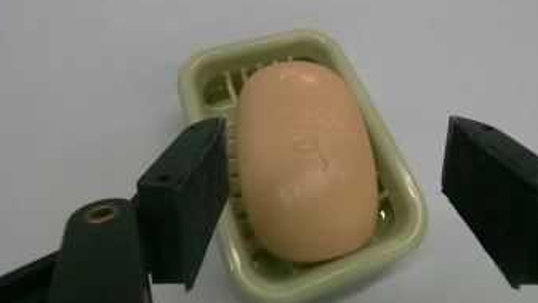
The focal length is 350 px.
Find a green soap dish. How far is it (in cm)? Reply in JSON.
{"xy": [277, 284], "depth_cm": 12.6}
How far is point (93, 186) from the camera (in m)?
0.17
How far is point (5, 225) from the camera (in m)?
0.15
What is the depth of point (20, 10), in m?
0.21
